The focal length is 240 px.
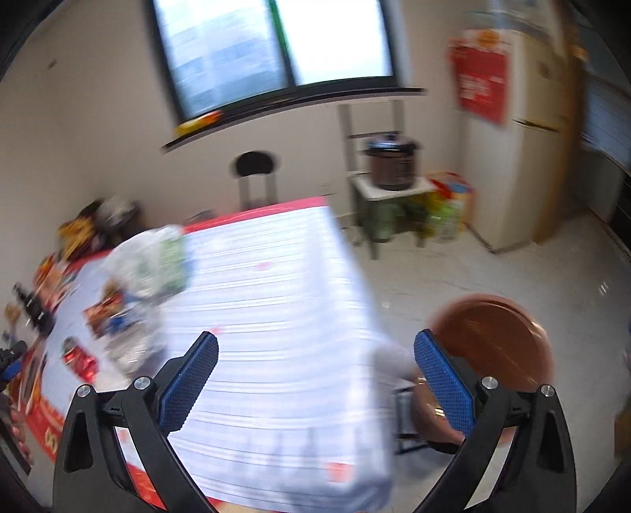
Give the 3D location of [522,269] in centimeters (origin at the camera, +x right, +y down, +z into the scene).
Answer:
(131.7, 4.5, 111.7)

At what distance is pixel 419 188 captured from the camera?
1.141 metres

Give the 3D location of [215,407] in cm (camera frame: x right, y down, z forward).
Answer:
(-13.6, 20.0, 27.1)

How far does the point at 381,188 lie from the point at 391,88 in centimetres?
64.7

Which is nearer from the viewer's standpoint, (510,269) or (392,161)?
(392,161)

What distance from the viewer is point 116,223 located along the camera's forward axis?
1.036 metres

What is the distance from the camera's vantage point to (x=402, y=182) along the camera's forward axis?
43.30 inches

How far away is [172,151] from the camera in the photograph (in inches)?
44.85

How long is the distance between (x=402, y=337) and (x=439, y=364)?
1.068m

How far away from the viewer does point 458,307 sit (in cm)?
34.7

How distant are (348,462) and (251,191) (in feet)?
4.750

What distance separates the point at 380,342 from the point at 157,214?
1617 mm

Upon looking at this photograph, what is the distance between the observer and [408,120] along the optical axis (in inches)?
48.62

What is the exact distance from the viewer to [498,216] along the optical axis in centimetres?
111.1

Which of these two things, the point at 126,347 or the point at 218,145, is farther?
the point at 218,145

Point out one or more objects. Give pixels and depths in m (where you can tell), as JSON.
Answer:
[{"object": "brown round seat", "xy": [493, 336], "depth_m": 0.353}, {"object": "window", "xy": [272, 47]}, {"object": "dark cooker pot", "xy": [392, 164], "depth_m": 1.036}, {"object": "red poster", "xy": [481, 85], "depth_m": 0.810}, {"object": "black round stool", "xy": [255, 164], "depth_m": 1.002}, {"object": "small stand", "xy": [389, 190], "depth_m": 1.152}]

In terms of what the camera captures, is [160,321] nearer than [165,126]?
Yes

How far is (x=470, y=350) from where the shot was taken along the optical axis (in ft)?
1.303
